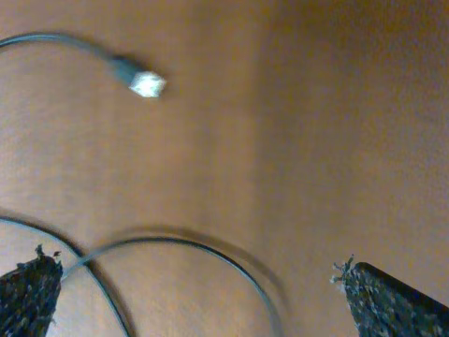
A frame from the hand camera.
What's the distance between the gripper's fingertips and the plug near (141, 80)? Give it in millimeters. 149 mm.
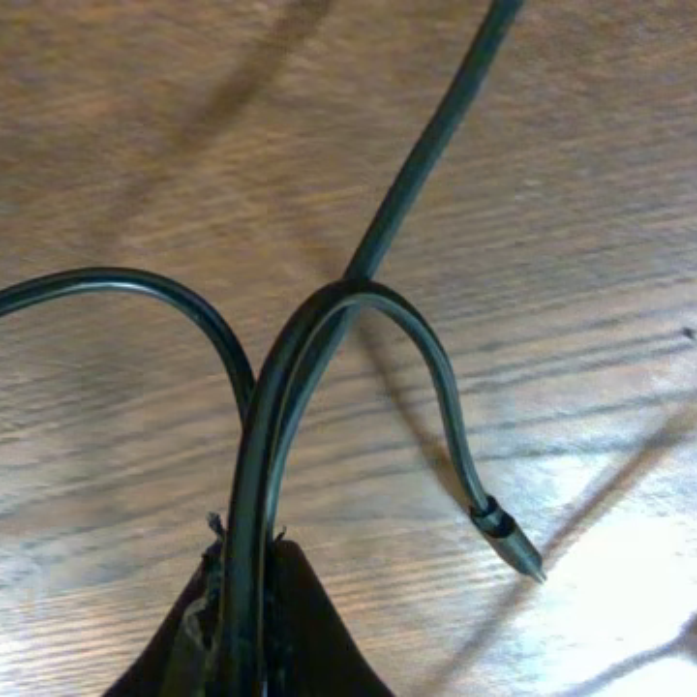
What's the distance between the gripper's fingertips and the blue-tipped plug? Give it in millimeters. 64 mm.
